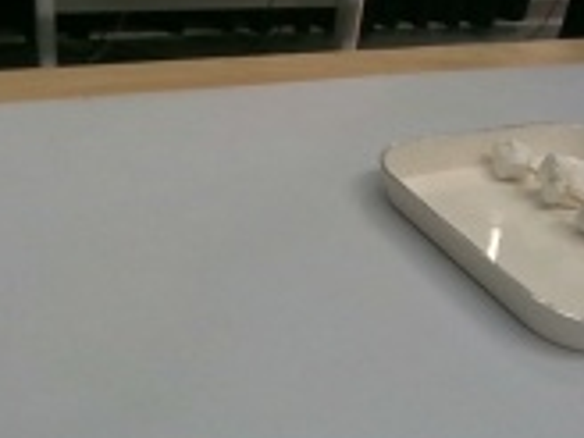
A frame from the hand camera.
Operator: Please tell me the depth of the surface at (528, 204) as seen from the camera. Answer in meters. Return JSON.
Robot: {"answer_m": 0.383}
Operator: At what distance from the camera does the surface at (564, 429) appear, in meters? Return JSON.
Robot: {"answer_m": 0.257}
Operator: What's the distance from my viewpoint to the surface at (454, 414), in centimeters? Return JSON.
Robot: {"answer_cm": 25.7}
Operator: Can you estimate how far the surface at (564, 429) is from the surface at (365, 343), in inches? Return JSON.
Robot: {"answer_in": 2.9}
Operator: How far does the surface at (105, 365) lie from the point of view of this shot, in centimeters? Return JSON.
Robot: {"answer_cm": 25.7}
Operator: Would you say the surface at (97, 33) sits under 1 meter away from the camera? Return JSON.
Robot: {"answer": false}
